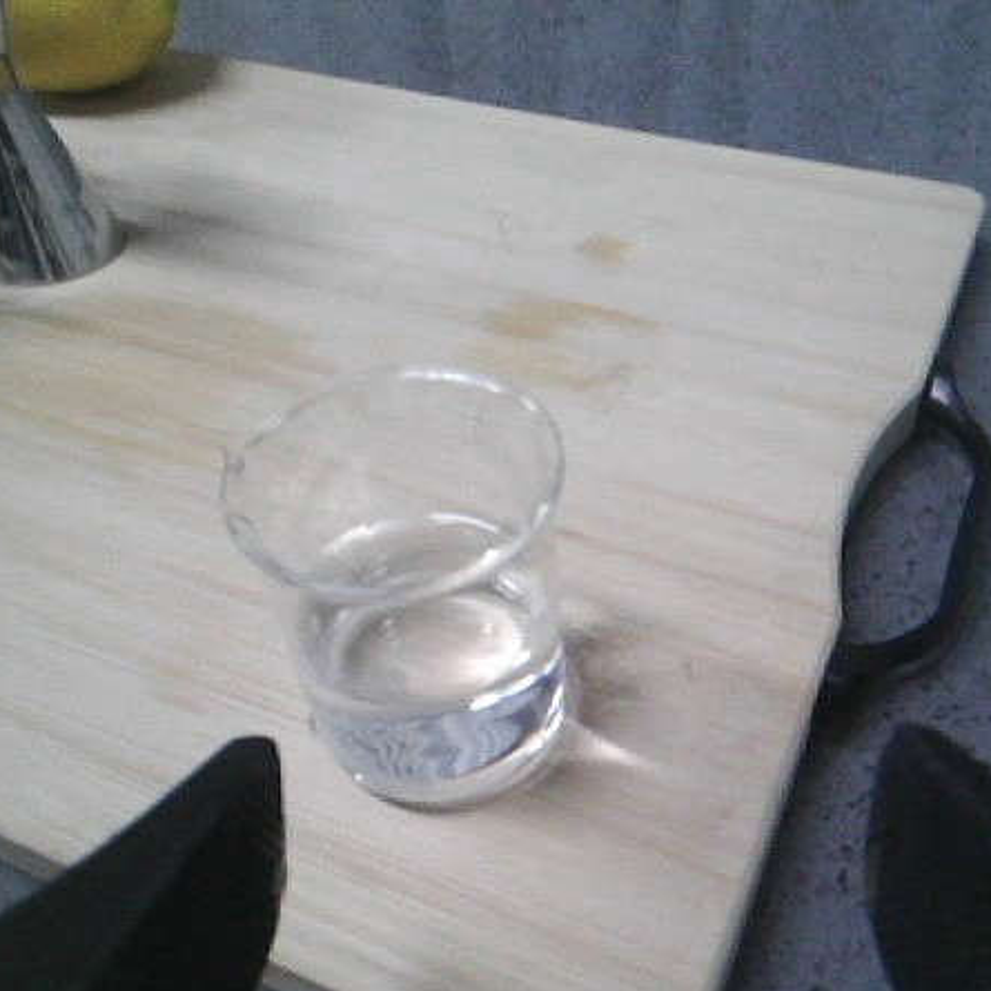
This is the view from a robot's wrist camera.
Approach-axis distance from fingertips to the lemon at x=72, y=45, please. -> Estimated 29.0 cm.
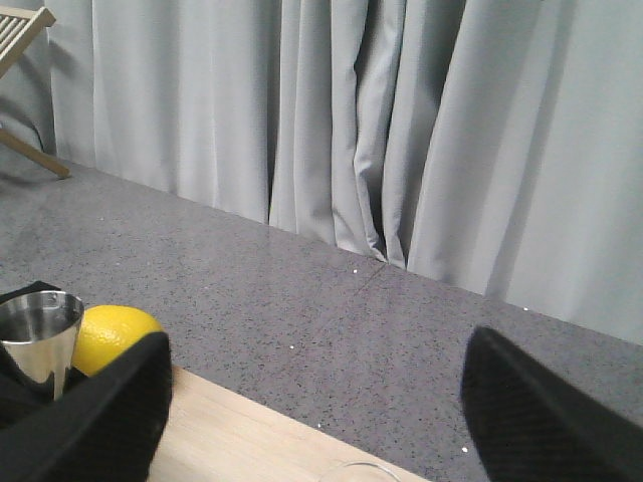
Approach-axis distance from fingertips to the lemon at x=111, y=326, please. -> Estimated 23.5 cm.
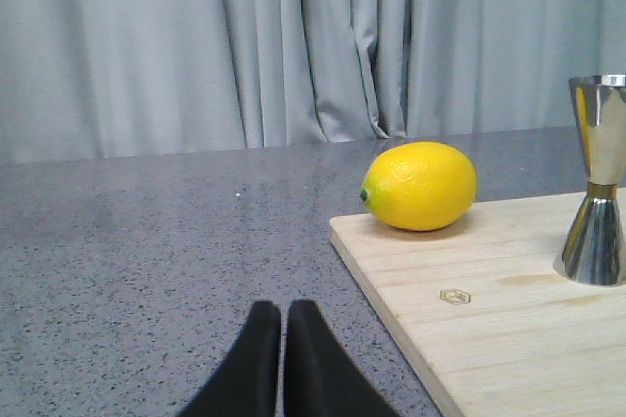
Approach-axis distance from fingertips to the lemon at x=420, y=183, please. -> Estimated 23.7 cm.
